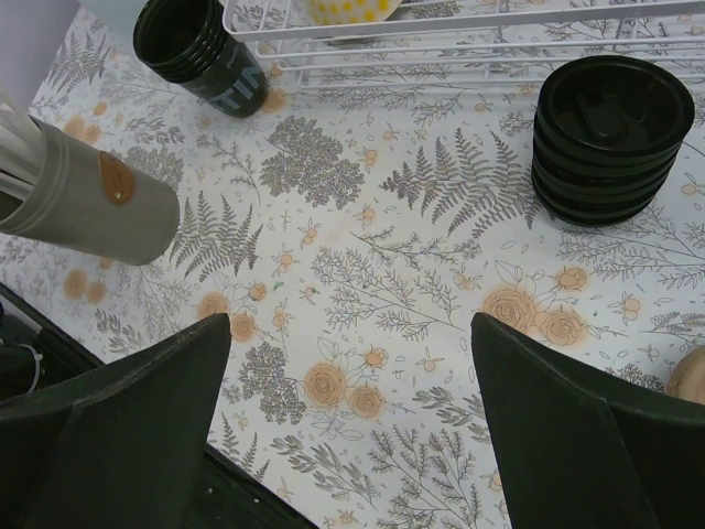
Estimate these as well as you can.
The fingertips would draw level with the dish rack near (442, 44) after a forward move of 35.5 centimetres.
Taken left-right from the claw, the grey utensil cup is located 24.0 centimetres left.
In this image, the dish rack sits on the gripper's right.
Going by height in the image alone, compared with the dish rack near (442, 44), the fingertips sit lower.
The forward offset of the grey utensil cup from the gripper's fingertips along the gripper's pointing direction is 21.7 centimetres.
